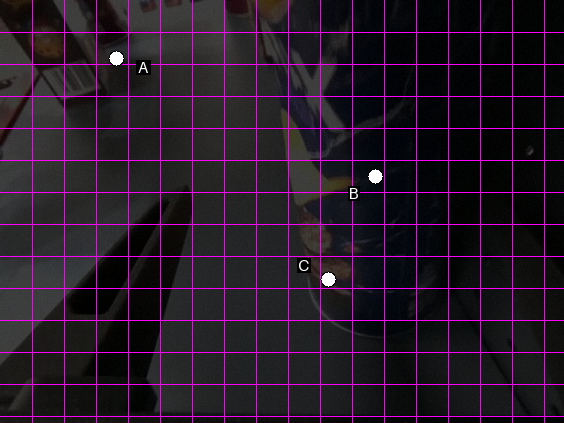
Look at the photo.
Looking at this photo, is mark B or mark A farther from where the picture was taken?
mark A

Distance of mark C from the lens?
~15.2 centimeters

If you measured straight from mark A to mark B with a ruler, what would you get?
~45.1 centimeters

